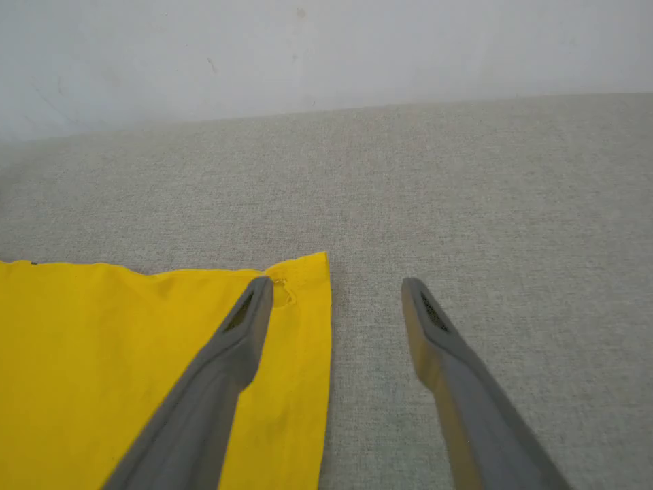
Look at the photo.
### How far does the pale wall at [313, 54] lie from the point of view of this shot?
16.7 inches

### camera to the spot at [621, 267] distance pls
7.2 inches

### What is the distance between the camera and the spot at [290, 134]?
12.1 inches

